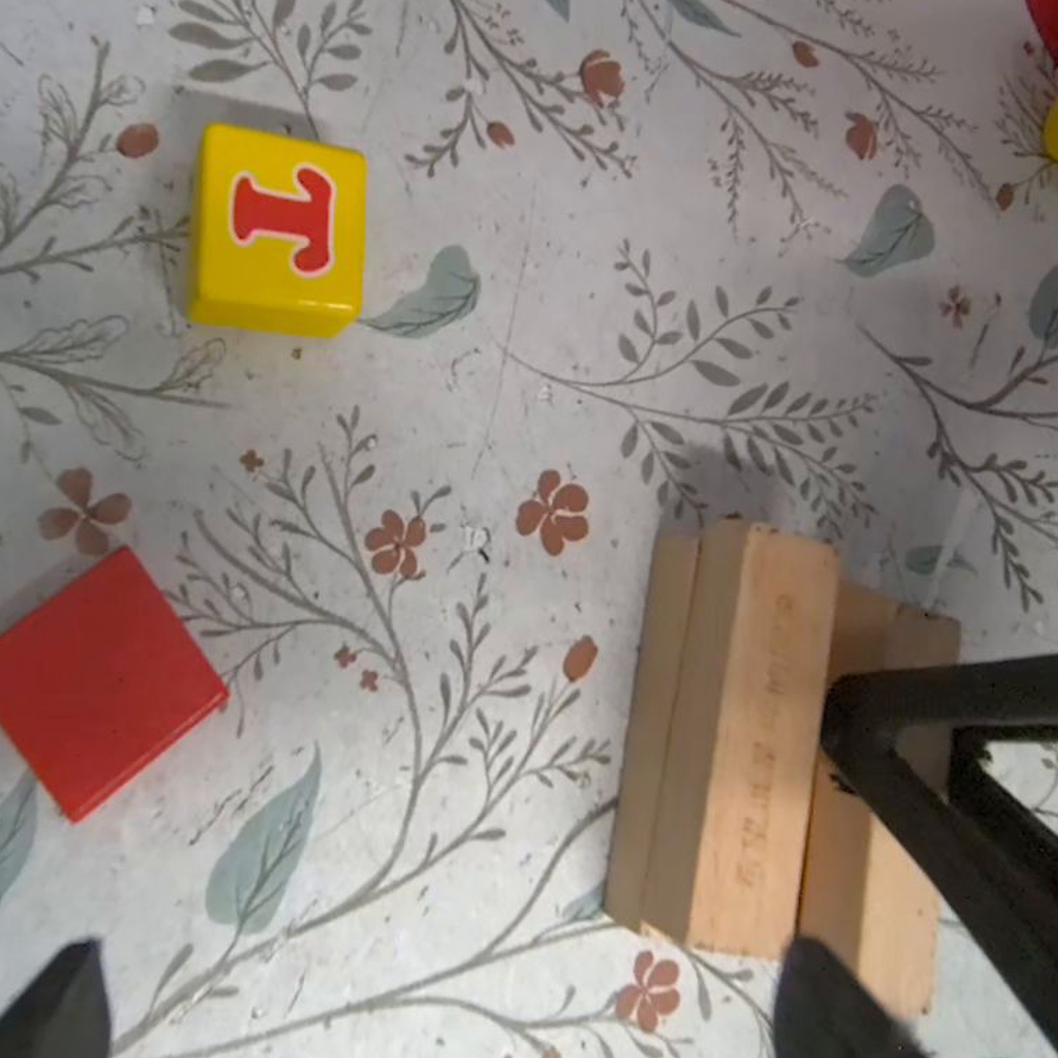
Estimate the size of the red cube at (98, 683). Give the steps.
True size ≈ 2.9 cm
Opposite edges: (41, 605), (154, 760)
Size in pixels = √((154 − 41)² + (760 − 605)²) = 192 px
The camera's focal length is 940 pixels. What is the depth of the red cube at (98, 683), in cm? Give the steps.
Depth = focal length × true size ÷ size in pixels = 940 × 2.9 ÷ 192 = 14.2 cm
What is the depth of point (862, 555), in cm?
23.1
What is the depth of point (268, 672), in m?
0.17
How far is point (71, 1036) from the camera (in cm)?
8.5
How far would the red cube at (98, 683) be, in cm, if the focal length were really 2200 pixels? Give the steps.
Depth = focal length × true size ÷ size in pixels = 2200 × 2.9 ÷ 192 = 33.2 cm
